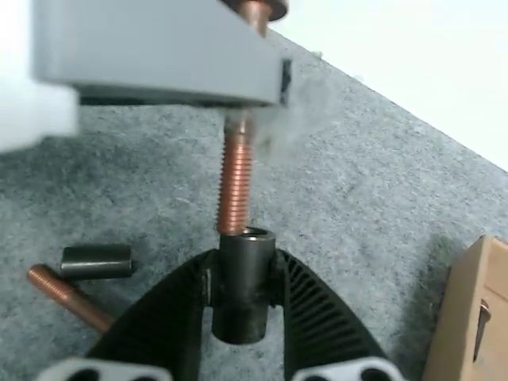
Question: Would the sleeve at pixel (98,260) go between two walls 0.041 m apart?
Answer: yes

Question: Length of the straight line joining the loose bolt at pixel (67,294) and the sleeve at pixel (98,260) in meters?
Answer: 0.021 m

